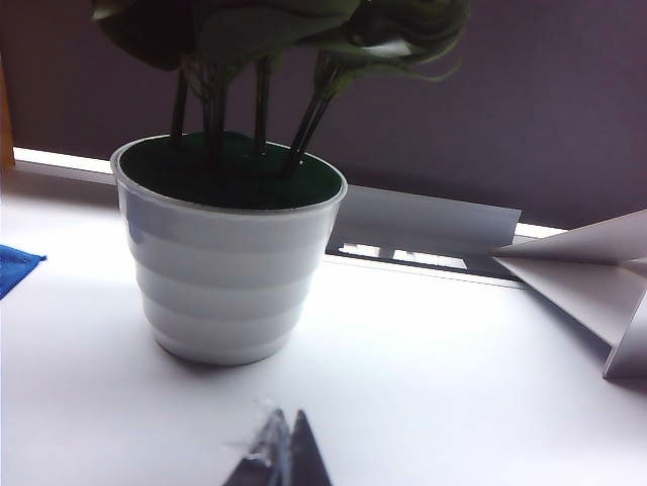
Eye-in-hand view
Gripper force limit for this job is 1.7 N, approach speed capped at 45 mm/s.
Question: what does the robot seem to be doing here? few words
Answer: Possibly approaching the potted plant

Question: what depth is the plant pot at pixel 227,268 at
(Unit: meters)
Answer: 0.286 meters

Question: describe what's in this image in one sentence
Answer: A white ribbed pot with a leafy green plant sits on a white surface, with a bit of blue material at the left, an angular pale object at the right, and dark gripper tips at the bottom.

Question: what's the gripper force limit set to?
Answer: The gripper force limit is 1.7 N.

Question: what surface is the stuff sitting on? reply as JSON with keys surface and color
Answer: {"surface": "flat tabletop or ledge", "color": "white"}

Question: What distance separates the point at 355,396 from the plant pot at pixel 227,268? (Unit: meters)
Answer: 0.132 meters

